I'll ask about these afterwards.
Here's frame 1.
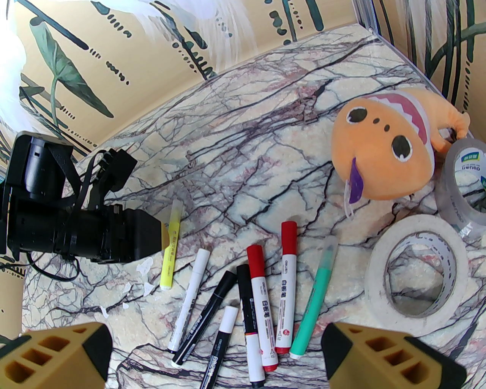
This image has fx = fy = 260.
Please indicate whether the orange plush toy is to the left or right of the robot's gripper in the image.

right

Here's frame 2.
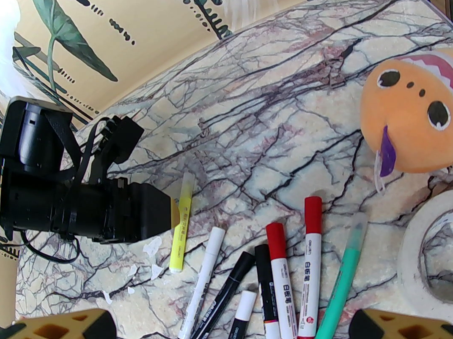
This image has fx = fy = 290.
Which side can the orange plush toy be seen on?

right

